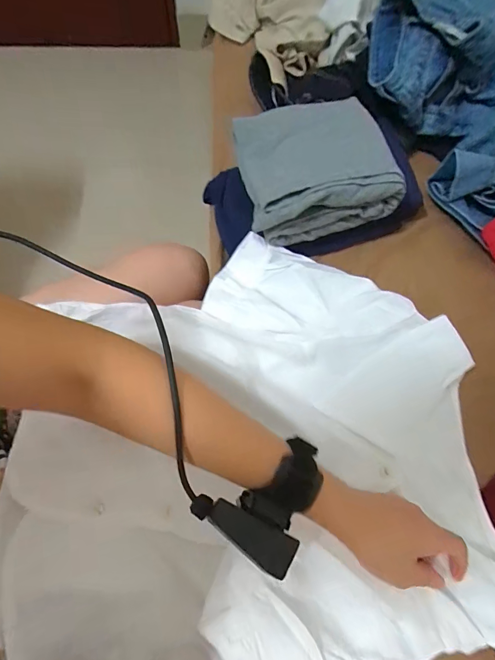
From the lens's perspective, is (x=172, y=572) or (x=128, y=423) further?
(x=172, y=572)

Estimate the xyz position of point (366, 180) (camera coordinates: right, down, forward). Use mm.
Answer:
(128, -161, 396)

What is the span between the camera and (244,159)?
0.430 meters

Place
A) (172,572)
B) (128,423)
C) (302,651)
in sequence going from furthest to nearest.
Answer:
(172,572), (302,651), (128,423)

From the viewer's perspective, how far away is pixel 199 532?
0.353 m

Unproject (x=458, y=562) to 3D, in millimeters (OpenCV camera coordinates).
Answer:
(187, 206, 326)

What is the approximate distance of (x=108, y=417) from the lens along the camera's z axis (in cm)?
26.4

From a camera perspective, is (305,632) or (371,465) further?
(371,465)

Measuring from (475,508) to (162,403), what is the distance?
31.3 cm

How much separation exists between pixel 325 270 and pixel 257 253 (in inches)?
3.35

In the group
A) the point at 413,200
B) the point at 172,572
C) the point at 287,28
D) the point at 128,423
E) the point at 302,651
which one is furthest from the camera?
the point at 287,28

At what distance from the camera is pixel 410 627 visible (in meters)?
0.316

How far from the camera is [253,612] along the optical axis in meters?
0.313

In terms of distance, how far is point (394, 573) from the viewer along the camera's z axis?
0.297 metres

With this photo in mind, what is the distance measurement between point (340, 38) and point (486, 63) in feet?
0.647

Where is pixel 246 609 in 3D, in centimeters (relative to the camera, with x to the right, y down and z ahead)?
(-0.1, 24.0, 31.5)

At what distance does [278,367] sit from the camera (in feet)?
1.322

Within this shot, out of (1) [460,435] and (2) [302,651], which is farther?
(1) [460,435]

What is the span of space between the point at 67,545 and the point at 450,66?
2.279ft

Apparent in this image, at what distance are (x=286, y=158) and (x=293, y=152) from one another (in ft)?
0.035

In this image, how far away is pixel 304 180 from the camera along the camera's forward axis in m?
0.388

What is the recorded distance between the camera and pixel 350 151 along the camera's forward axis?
15.79 inches
